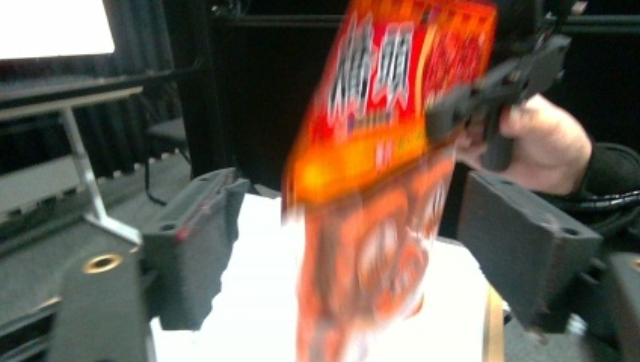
How far does the point at (510, 196) lie from the point of view of this shot (cm)?
8.1
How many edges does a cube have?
Twelve edges
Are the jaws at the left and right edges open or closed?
The jaws are open, with a wide gap between them.
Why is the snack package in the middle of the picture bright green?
It isn't green; the package is red and orange.
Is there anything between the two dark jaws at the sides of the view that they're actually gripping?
No, they aren't gripping anything.
Depth to the bright screen at (53, 26), please. Use cm.
131.3
